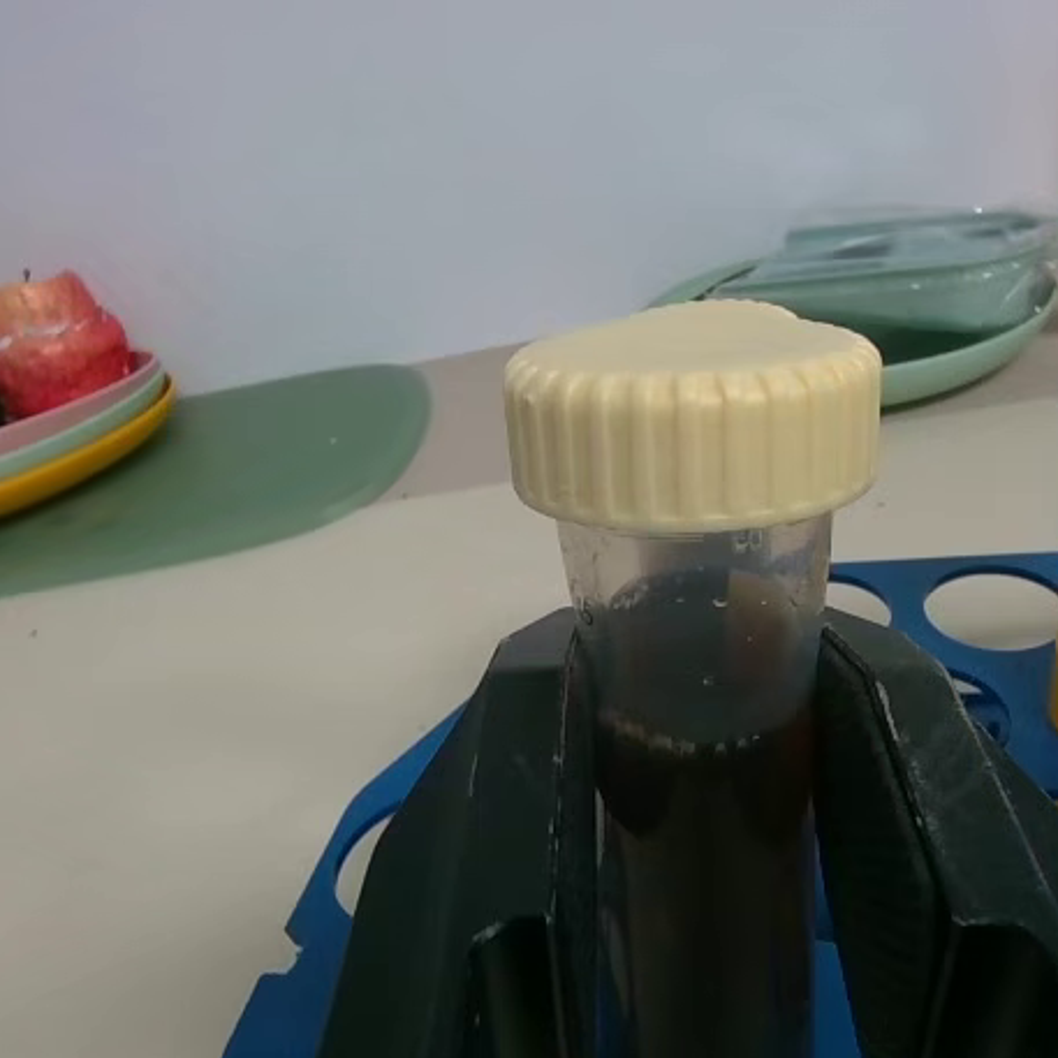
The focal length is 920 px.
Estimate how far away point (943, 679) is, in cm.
7.6
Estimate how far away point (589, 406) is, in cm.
6.9
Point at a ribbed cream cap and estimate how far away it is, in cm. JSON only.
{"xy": [700, 415], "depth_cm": 6.7}
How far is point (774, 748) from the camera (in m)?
0.082
